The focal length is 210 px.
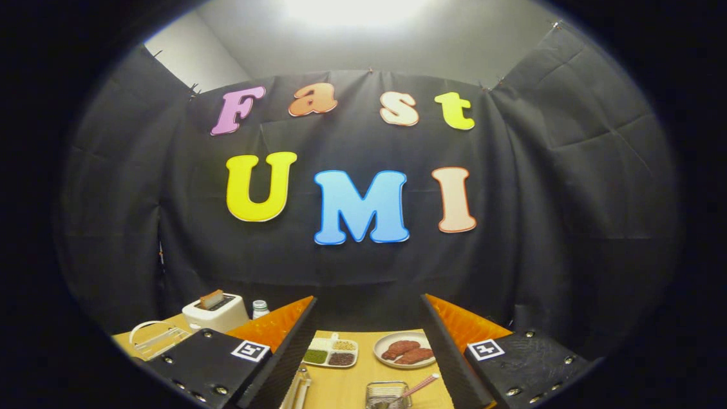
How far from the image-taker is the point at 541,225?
0.616 metres

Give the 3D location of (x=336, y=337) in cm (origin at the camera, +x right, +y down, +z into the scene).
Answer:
(-9.0, 47.1, 52.7)

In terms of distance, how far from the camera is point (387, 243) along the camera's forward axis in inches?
29.28

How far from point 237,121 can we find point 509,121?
51.98 inches

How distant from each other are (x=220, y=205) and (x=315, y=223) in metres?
0.419

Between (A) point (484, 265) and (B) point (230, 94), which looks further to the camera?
(B) point (230, 94)

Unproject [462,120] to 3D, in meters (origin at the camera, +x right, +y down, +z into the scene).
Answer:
(0.471, -0.476, 0.872)

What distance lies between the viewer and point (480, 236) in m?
0.756

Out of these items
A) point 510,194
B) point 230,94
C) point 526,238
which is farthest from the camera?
point 230,94

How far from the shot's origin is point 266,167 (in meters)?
0.764

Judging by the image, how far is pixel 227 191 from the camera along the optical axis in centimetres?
73.2

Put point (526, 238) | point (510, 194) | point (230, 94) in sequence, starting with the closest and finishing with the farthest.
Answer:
point (526, 238)
point (510, 194)
point (230, 94)

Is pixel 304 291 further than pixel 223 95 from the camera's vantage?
No

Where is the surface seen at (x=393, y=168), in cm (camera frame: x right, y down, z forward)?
(11.6, -16.1, 79.9)

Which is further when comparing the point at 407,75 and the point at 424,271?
the point at 407,75

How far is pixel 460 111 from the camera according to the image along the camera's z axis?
88.4 cm

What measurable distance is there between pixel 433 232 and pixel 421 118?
0.583m

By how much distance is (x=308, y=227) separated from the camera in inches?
28.94

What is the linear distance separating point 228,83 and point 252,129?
587 mm

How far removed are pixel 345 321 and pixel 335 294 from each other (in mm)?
138

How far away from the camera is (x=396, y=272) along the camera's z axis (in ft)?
2.378

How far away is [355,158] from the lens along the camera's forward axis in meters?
0.796

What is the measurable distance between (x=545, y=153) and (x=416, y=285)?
822mm
